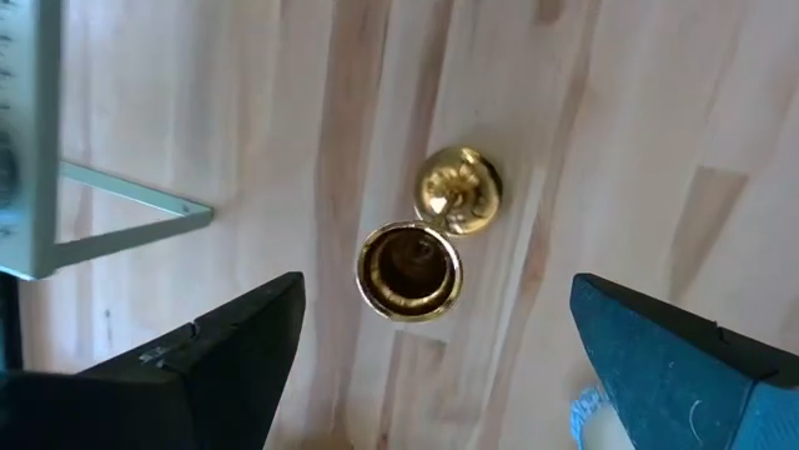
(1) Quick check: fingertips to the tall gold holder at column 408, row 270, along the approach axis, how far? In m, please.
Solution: 0.023
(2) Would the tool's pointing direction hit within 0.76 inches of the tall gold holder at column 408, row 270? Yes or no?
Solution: yes
